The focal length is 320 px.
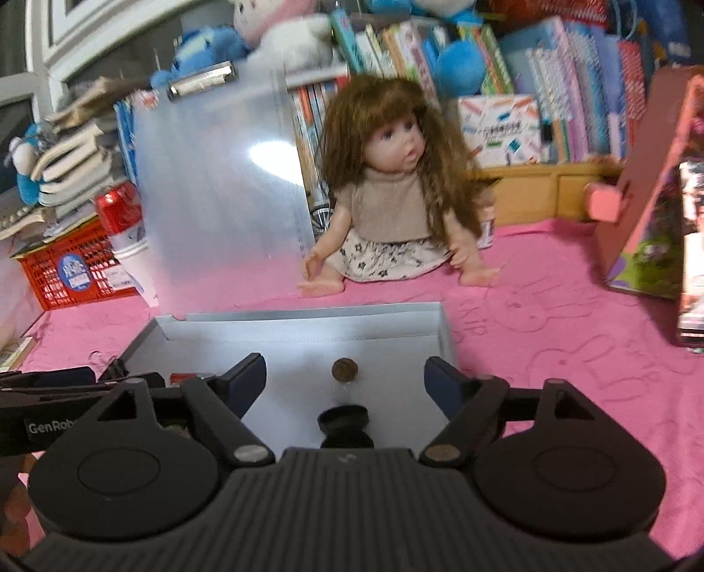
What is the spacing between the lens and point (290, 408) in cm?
22.9

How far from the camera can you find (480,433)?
0.205 feet

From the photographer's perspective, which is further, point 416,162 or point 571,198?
point 571,198

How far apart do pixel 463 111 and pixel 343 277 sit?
262mm

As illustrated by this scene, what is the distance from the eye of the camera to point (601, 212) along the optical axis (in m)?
0.271

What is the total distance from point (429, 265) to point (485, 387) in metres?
0.277

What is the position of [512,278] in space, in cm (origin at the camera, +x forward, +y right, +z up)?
(32.8, 18.0, 0.2)

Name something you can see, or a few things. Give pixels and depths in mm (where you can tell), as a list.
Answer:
- ball [344, 369]: 241 mm
- pink box [647, 198]
- black cap [343, 417]: 202 mm

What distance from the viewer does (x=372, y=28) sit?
360 mm

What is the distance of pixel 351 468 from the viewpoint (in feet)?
0.171

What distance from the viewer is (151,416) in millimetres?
63

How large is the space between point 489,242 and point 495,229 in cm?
4.7

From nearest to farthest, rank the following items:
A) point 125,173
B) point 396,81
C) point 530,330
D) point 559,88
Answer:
point 530,330
point 396,81
point 559,88
point 125,173

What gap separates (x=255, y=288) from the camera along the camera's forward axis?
0.387m

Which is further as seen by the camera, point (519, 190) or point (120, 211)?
point (519, 190)

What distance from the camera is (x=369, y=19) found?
0.354m

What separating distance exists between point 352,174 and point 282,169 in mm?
97

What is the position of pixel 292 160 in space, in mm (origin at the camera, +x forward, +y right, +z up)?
(377, -67, 144)
